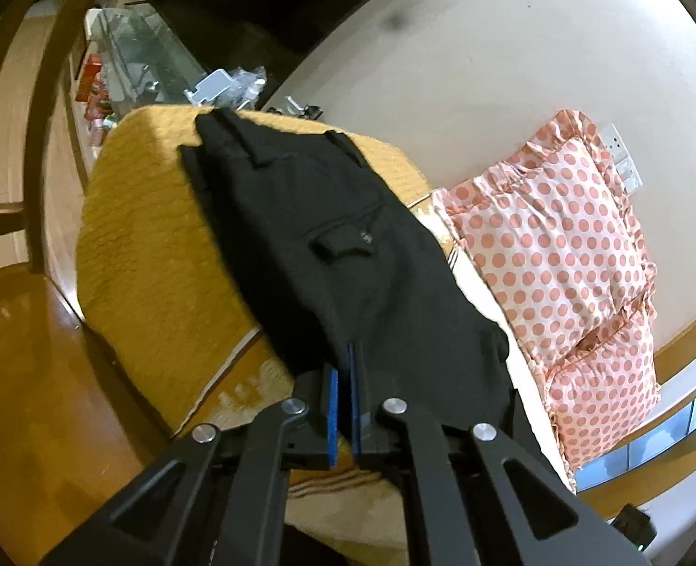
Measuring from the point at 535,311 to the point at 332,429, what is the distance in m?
0.580

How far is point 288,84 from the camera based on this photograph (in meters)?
0.705

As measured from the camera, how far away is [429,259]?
0.252 meters

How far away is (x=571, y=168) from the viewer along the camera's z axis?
1.432ft

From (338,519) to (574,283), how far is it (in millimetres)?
595

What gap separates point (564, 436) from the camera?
1.692 feet

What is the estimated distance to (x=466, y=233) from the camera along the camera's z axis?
53.2 centimetres

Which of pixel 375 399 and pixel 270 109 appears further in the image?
pixel 270 109

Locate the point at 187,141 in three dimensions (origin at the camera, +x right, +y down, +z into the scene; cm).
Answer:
(-9.8, -8.6, 14.1)

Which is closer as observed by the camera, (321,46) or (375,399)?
(375,399)

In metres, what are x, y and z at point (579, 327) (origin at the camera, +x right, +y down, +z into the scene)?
(0.522, 0.102, 0.493)

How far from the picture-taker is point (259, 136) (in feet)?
0.509

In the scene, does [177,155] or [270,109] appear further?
[270,109]

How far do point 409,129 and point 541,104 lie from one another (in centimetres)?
34.3

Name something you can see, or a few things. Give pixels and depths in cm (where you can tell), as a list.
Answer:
- yellow blanket (157,254): 15.9 cm
- cluttered glass shelf (147,66)

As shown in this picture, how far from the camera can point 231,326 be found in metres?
0.141

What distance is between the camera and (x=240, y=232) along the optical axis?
12.5cm

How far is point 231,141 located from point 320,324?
0.367ft
